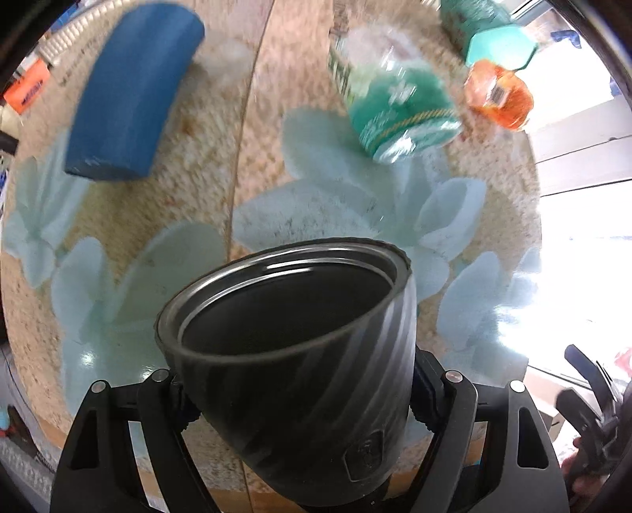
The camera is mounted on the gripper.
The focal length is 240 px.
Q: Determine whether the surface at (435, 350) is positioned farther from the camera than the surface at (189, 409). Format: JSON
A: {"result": true}
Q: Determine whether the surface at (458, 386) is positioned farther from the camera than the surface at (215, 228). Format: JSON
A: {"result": false}
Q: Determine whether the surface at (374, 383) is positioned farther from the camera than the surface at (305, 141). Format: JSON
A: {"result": false}
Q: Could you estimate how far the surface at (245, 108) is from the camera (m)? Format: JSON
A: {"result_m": 0.150}
